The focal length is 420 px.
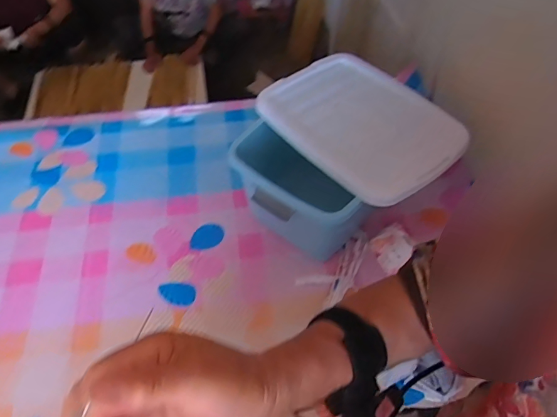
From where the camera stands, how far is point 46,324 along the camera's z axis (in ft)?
2.884

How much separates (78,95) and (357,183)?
65.92 inches

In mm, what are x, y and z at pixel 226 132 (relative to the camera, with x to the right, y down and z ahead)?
(-143, -211, 1165)

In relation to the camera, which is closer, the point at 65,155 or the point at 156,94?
the point at 65,155

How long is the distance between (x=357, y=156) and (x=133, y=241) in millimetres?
566

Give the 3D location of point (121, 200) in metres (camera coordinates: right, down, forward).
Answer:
(-0.398, -0.020, 1.065)

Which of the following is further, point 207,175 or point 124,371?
point 207,175

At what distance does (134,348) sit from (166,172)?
89.2 centimetres

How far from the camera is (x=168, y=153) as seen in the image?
44.71 inches

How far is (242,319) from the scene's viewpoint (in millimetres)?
903

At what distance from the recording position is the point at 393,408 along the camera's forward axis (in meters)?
0.328

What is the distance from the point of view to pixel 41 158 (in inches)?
43.72

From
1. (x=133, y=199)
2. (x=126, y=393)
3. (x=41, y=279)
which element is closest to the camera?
(x=126, y=393)

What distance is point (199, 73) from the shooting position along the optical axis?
6.799ft

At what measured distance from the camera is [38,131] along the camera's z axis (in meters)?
1.175

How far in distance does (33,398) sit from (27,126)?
28.81 inches

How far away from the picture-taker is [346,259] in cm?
92.9

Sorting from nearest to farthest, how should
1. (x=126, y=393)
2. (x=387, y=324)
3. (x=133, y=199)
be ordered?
1. (x=126, y=393)
2. (x=387, y=324)
3. (x=133, y=199)

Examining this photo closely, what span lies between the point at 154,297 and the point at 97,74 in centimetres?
151.9

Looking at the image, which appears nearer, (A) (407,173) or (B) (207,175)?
(A) (407,173)

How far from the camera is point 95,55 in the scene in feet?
6.745

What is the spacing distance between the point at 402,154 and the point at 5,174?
0.981 m

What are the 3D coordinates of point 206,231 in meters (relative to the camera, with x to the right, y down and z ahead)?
(-0.173, 0.055, 1.009)
